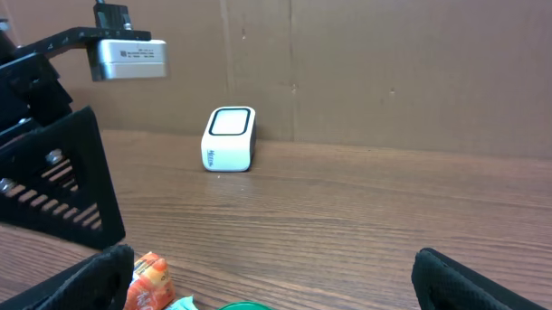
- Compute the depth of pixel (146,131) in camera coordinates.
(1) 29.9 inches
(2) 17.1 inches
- 1
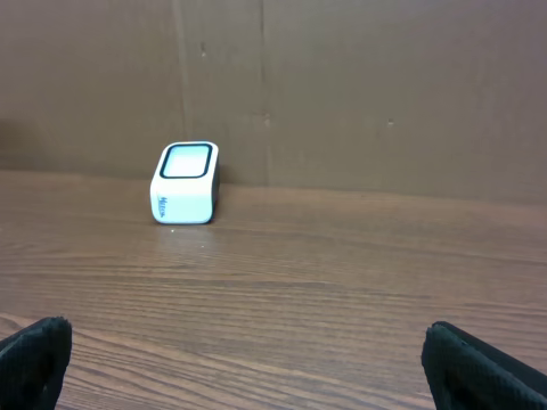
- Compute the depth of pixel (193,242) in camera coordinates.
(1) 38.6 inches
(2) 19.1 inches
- 2
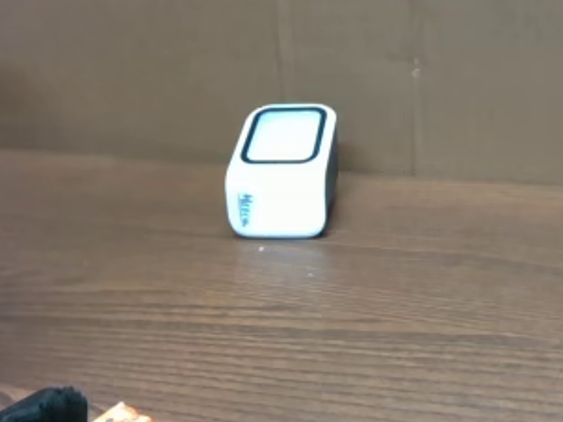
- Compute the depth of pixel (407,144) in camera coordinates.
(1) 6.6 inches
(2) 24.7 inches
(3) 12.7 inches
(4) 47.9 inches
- 2
